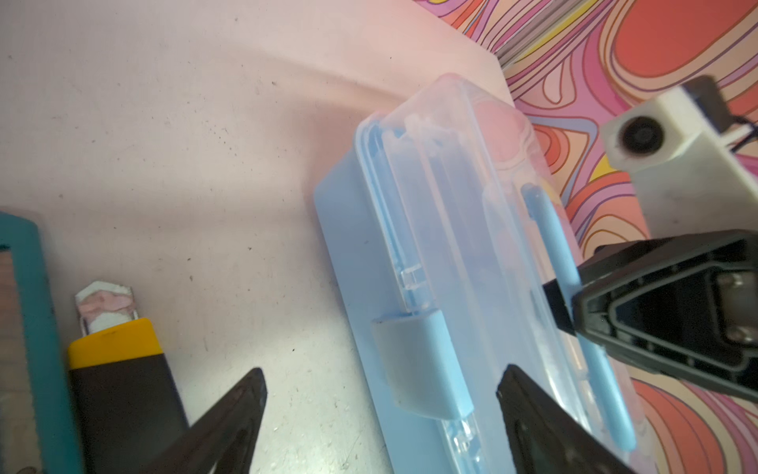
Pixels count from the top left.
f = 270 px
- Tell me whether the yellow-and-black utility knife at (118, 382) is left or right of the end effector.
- left
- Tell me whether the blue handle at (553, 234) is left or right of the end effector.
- right
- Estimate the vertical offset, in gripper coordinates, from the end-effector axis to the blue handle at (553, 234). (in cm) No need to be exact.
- 3 cm up
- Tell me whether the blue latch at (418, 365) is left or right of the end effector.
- right
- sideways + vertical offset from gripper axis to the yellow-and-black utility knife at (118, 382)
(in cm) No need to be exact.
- 12 cm to the left, then 2 cm down
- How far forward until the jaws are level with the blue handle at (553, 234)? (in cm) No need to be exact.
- 5 cm
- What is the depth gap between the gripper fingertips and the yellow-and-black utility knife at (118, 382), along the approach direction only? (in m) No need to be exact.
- 0.02 m
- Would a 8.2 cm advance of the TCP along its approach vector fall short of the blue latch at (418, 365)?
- no
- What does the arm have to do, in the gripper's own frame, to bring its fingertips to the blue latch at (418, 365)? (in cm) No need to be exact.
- 2 cm to the right, then 3 cm down, then 3 cm forward
